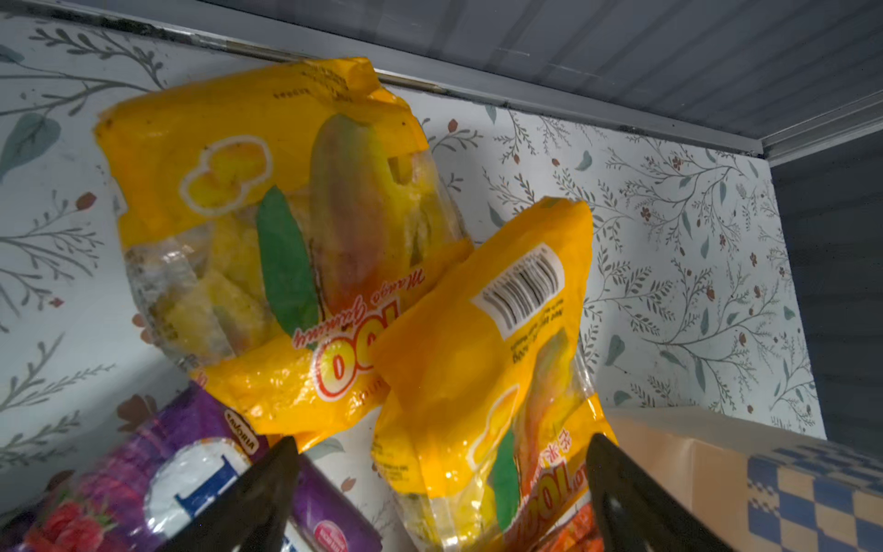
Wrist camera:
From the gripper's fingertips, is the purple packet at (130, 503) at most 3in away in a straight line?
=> No.
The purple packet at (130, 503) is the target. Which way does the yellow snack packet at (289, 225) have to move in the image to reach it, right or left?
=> Left.
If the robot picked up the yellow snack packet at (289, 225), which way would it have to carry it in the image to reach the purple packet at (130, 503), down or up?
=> Down.
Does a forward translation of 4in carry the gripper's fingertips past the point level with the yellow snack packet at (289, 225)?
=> Yes.
